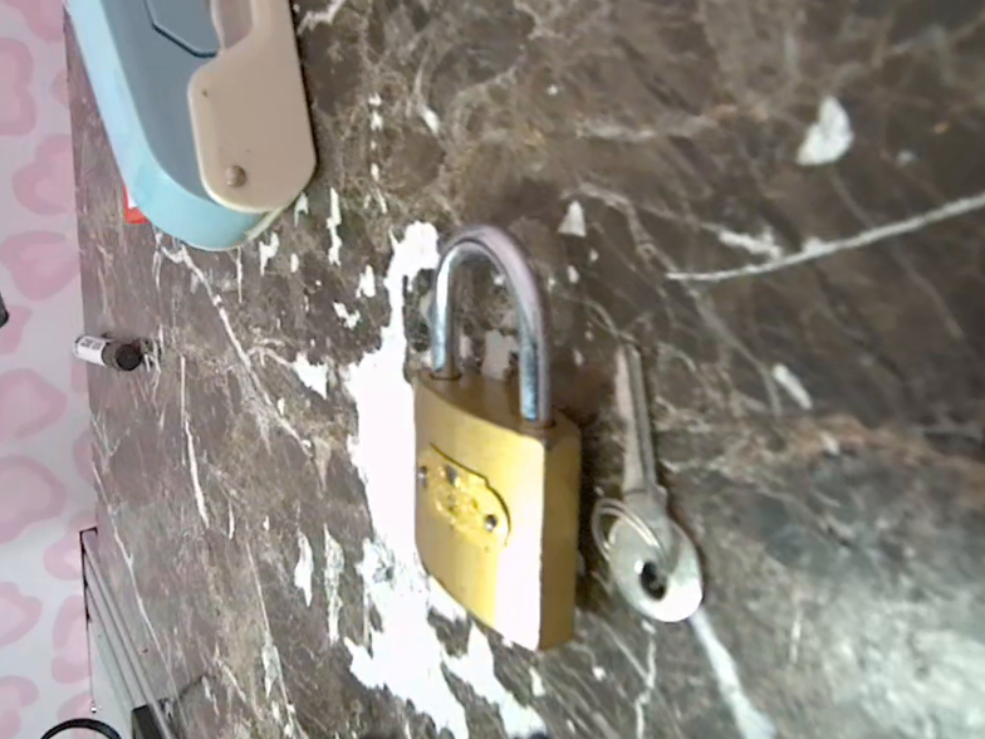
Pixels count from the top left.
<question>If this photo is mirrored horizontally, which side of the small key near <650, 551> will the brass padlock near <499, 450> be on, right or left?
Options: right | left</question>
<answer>right</answer>
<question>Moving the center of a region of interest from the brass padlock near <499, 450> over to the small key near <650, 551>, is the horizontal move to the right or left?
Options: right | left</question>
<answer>right</answer>
